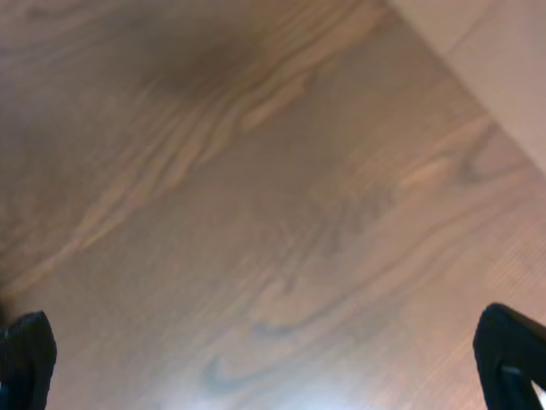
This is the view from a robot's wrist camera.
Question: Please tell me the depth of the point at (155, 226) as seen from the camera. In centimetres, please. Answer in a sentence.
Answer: That's 41.4 centimeters.

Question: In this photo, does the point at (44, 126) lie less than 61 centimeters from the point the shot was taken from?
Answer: yes

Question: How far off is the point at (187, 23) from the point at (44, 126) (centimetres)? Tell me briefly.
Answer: approx 21.3 centimeters

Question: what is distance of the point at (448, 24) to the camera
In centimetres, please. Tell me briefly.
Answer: 44.7 centimeters or so.

